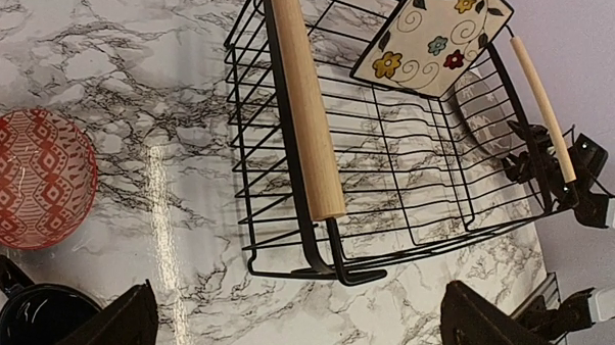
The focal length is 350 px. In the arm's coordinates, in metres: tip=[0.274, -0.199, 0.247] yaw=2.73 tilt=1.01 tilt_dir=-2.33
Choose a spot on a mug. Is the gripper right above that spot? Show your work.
Mug: at (41, 314)
Going straight down, the gripper lands at: (173, 295)
Offset right in the picture ≈ -0.119 m
Offset up in the picture ≈ -0.035 m
Picture right, in the arm's axes = (cos(yaw), sin(yaw)) = (cos(2.73), sin(2.73)) = (-0.916, 0.400)
Picture up, in the arm's axes = (-sin(yaw), cos(yaw)) = (-0.400, -0.916)
Move = offset right × picture right + offset up × picture up = -0.119 × (-0.916, 0.400) + (-0.035) × (-0.400, -0.916) = (0.123, -0.016) m
New position = tip + move = (0.274, -0.199) + (0.123, -0.016) = (0.397, -0.215) m
Distance to move = √(0.123² + (-0.016)²) = 0.124 m
Lined up (within 0.02 m)? 0.124 ≥ 0.02, so no
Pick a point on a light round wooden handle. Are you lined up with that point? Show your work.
Light round wooden handle: at (323, 187)
Going straight down, the gripper lands at: (173, 295)
Offset right in the picture ≈ 0.037 m
Offset up in the picture ≈ 0.057 m
Picture right, in the arm's axes = (cos(yaw), sin(yaw)) = (cos(2.73), sin(2.73)) = (-0.916, 0.400)
Picture up, in the arm's axes = (-sin(yaw), cos(yaw)) = (-0.400, -0.916)
Move = offset right × picture right + offset up × picture up = 0.037 × (-0.916, 0.400) + 0.057 × (-0.400, -0.916) = (-0.057, -0.037) m
New position = tip + move = (0.274, -0.199) + (-0.057, -0.037) = (0.217, -0.236) m
Distance to move = √((-0.057)² + (-0.037)²) = 0.068 m
Lined up (within 0.02 m)? 0.068 ≥ 0.02, so no
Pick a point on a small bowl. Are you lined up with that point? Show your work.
Small bowl: at (30, 182)
Going straight down, the gripper lands at: (173, 295)
Offset right in the picture ≈ -0.149 m
Offset up in the picture ≈ 0.079 m
Picture right, in the arm's axes = (cos(yaw), sin(yaw)) = (cos(2.73), sin(2.73)) = (-0.916, 0.400)
Picture up, in the arm's axes = (-sin(yaw), cos(yaw)) = (-0.400, -0.916)
Move = offset right × picture right + offset up × picture up = -0.149 × (-0.916, 0.400) + 0.079 × (-0.400, -0.916) = (0.105, -0.132) m
New position = tip + move = (0.274, -0.199) + (0.105, -0.132) = (0.379, -0.331) m
Distance to move = √(0.105² + (-0.132)²) = 0.169 m
Lined up (within 0.02 m)? 0.169 ≥ 0.02, so no
